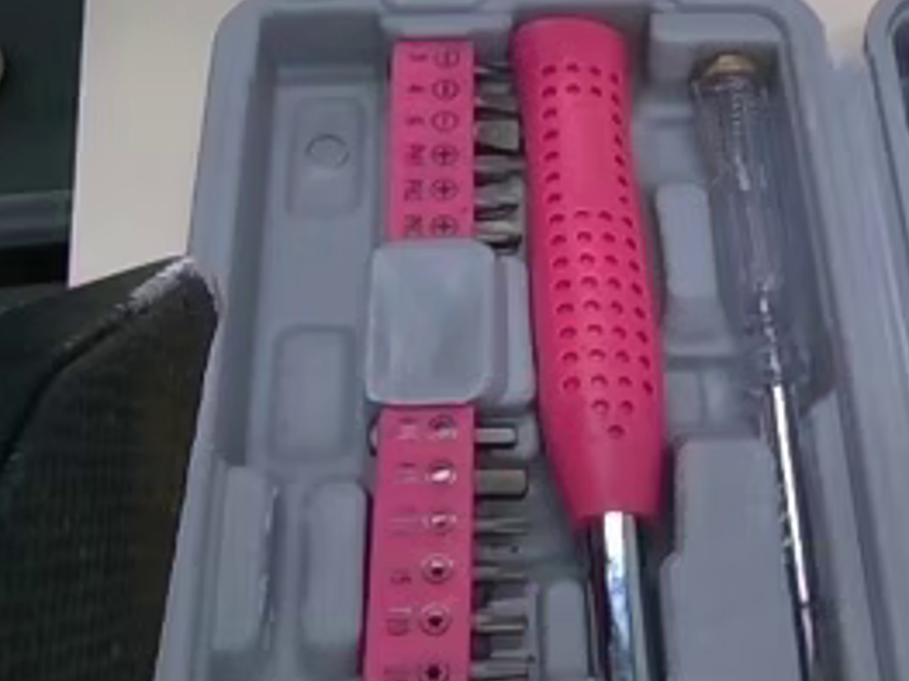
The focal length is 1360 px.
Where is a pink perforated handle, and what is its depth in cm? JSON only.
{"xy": [596, 337], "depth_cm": 23.0}
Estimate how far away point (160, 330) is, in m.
0.090
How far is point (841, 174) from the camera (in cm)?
25.1
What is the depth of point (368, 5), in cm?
27.1
